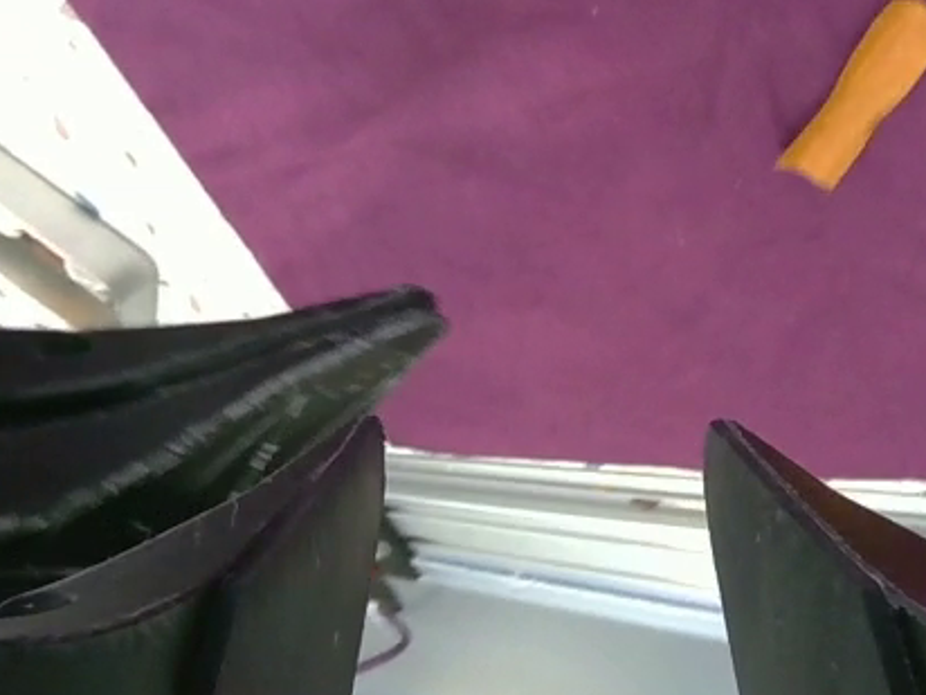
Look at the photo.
To reach the cloth at (x=491, y=43), the hand has to go left.
The range from the camera to the cloth at (x=491, y=43) is 29.3 centimetres.
